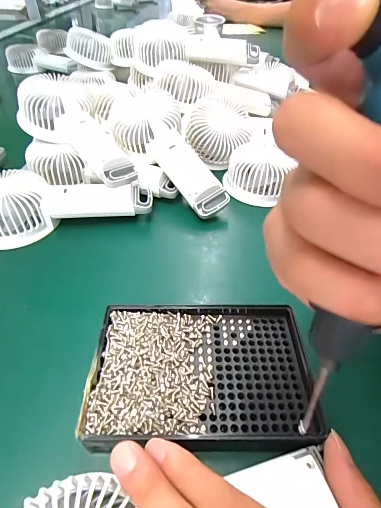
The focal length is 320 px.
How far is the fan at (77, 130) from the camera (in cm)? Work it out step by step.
Opposite edges: (17, 95), (137, 174)
Physical size ≈ 16.2 cm
Size in pixels = √((137 - 17)² + (174 - 95)²) = 144 px
Distance from the camera = focal length × physical size / size in pixels = 320 × 16.2 / 144 = 36.0 cm
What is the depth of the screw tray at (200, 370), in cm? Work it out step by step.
Opposite edges: (75, 427), (326, 426)
Physical size ≈ 16.5 cm
Size in pixels = √((326 - 75)² + (427 - 426)²) = 251 px
Distance from the camera = focal length × physical size / size in pixels = 320 × 16.5 / 251 = 21.0 cm
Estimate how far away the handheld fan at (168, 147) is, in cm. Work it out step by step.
Opposite edges: (121, 94), (206, 219)
Physical size ≈ 16.7 cm
Size in pixels = √((206 - 121)² + (219 - 94)²) = 151 px
Distance from the camera = focal length × physical size / size in pixels = 320 × 16.7 / 151 = 35.4 cm
